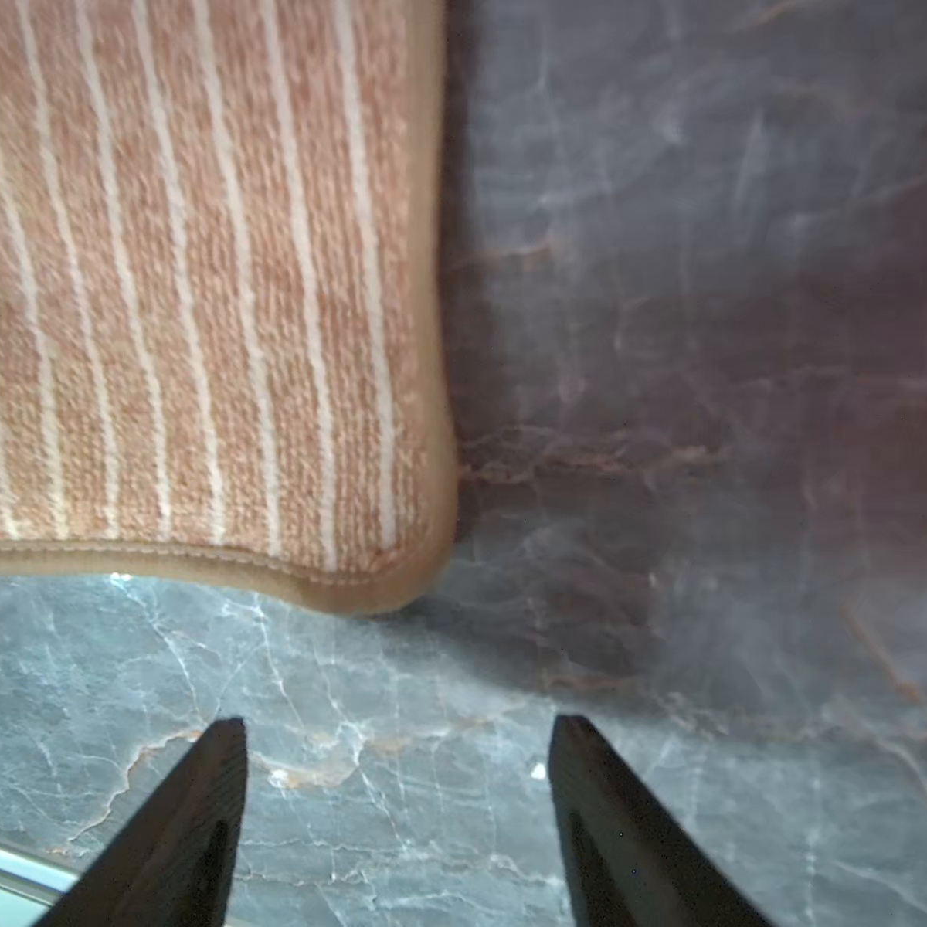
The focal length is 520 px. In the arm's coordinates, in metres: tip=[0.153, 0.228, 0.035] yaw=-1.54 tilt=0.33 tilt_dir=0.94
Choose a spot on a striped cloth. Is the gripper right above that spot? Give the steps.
Striped cloth: pixel (47, 242)
Spot straight below the gripper: (424, 662)
Error right in the picture ≈ -0.084 m
Error up in the picture ≈ 0.086 m
Picture right, in the arm's axes = (cos(yaw), sin(yaw)) = (cos(-1.54), sin(-1.54)) = (0.031, -1.000)
Picture up, in the arm's axes = (-sin(yaw), cos(yaw)) = (1.000, 0.031)
Move = error right × picture right + error up × picture up = -0.084 × (0.031, -1.000) + 0.086 × (1.000, 0.031) = (0.083, 0.087) m
New position = tip + move = (0.153, 0.228) + (0.083, 0.087) = (0.236, 0.315) m
Distance to move = √(0.083² + 0.087²) = 0.120 m
Lined up (within 0.02 m)? 0.120 ≥ 0.02, so no
